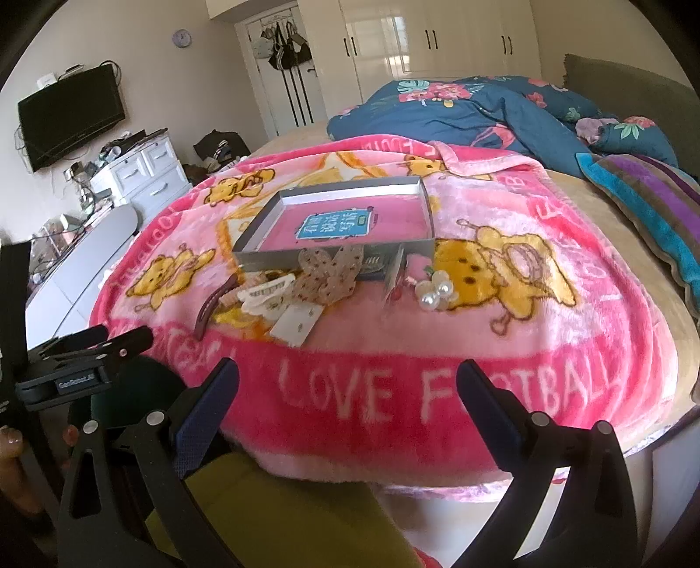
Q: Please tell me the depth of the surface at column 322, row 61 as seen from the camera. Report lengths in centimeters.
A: About 196.2 cm.
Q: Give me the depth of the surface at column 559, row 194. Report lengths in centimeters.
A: Maybe 42.3 cm.
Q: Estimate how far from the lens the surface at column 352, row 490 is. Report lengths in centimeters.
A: I'd say 28.1 cm.
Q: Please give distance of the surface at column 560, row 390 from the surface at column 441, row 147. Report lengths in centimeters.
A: ~59.1 cm
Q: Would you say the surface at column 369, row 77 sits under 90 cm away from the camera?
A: Nope
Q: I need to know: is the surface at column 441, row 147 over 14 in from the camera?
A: Yep
